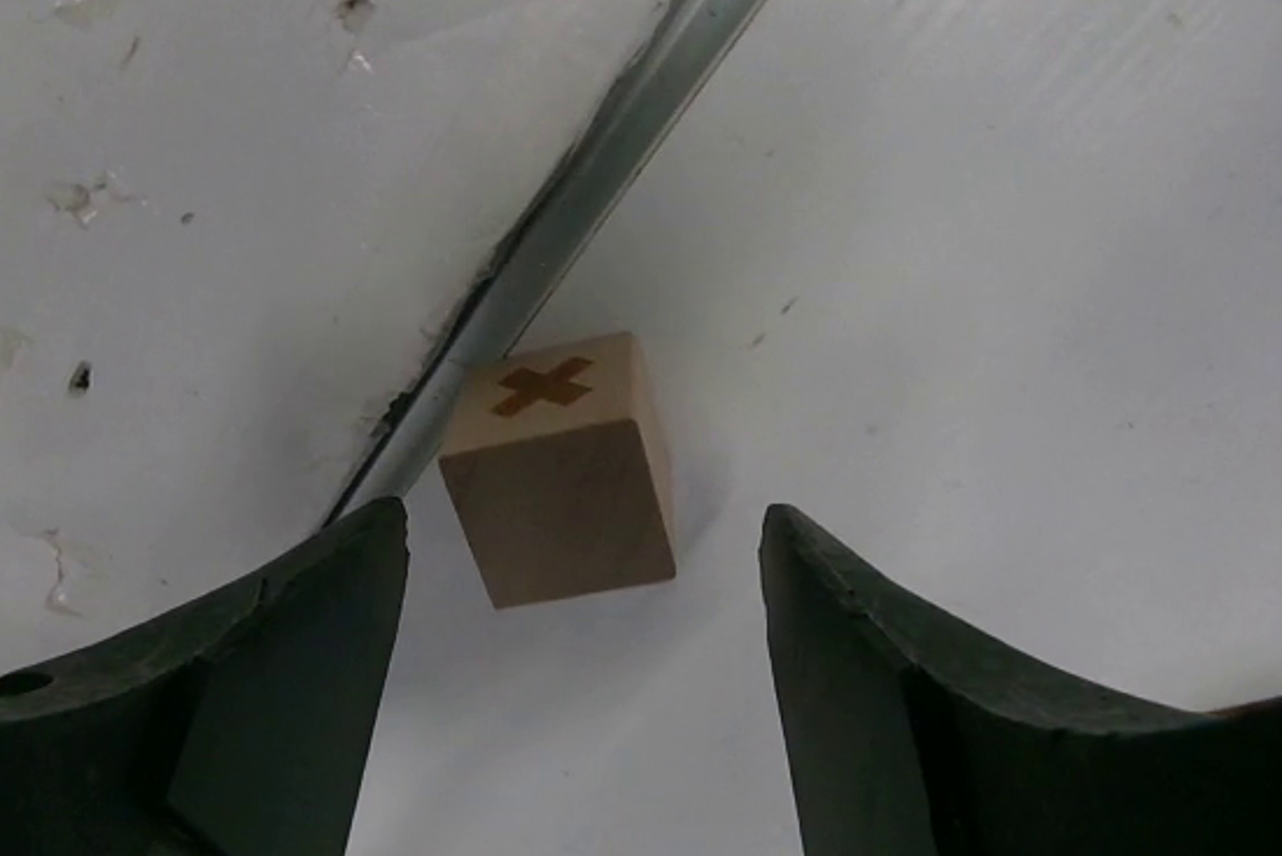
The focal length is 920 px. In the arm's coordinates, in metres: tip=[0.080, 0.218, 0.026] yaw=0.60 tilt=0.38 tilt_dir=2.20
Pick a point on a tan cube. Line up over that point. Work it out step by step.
Tan cube: at (555, 469)
Going straight down, the gripper lands at: (580, 521)
Gap right in the picture ≈ -0.002 m
Gap up in the picture ≈ 0.016 m
Picture right, in the arm's axes = (cos(yaw), sin(yaw)) = (cos(0.60), sin(0.60)) = (0.825, 0.565)
Picture up, in the arm's axes = (-sin(yaw), cos(yaw)) = (-0.565, 0.825)
Move = gap right × picture right + gap up × picture up = -0.002 × (0.825, 0.565) + 0.016 × (-0.565, 0.825) = (-0.011, 0.012) m
Goal = tip + move = (0.080, 0.218) + (-0.011, 0.012) = (0.069, 0.230) m
Length of the move = √((-0.011)² + 0.012²) = 0.016 m
Lined up before the move (within 0.02 m)? 0.016 < 0.02, so yes
